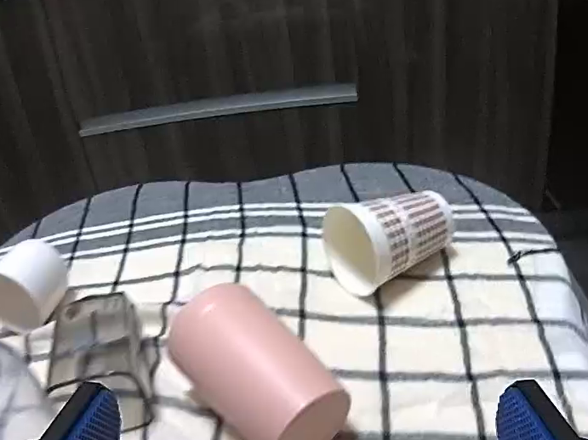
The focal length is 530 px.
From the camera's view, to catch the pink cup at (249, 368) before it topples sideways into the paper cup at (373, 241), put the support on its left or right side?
Right
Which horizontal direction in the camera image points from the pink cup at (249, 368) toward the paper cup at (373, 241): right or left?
Right
